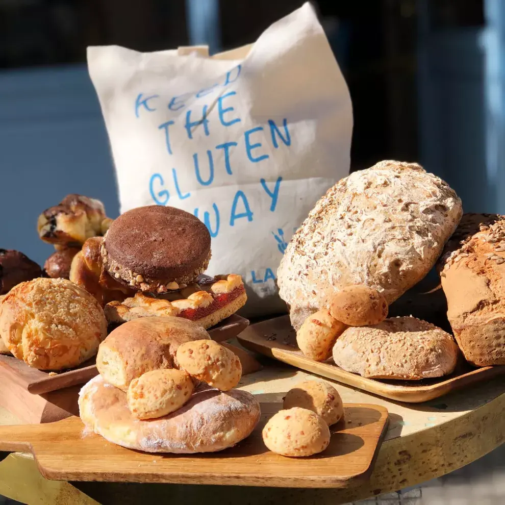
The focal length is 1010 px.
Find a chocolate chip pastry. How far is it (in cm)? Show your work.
Location: (73, 221)
Opposite edges: (38, 231), (104, 212)
Size in pixels = √((104 - 38)² + (231 - 212)²) = 69 px
Real size ≈ 7.8 cm
Depth = focal length · real size / size in pixels = 1010 · 7.8 / 69 = 114.2 cm
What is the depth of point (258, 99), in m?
1.223
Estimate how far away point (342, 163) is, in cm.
126.9
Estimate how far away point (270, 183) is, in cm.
122.4
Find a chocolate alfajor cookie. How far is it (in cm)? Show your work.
Location: (156, 249)
Opposite edges: (101, 252), (210, 245)
Size in pixels = √((210 - 101)² + (252 - 245)²) = 109 px
Real size ≈ 11.1 cm
Depth = focal length · real size / size in pixels = 1010 · 11.1 / 109 = 102.9 cm
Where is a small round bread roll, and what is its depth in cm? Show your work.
Location: (396, 350)
Opposite edges: (333, 350), (457, 351)
Size in pixels = √((457 - 333)² + (351 - 350)²) = 124 px
Real size ≈ 11.6 cm
Depth = focal length · real size / size in pixels = 1010 · 11.6 / 124 = 94.5 cm
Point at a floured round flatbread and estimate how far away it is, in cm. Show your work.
Location: (171, 429)
Opposite edges: (80, 415), (255, 424)
Size in pixels = √((255 - 80)² + (424 - 415)²) = 175 px
Real size ≈ 14.8 cm
Depth = focal length · real size / size in pixels = 1010 · 14.8 / 175 = 85.4 cm
